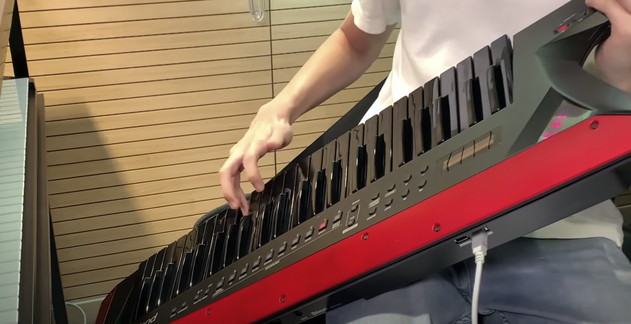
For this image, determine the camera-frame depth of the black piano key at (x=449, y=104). 894 millimeters
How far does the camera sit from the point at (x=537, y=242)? 911 millimeters
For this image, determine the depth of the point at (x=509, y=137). 776 millimeters
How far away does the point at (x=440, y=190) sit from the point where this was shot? 799 millimeters
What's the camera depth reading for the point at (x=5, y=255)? 941 millimeters
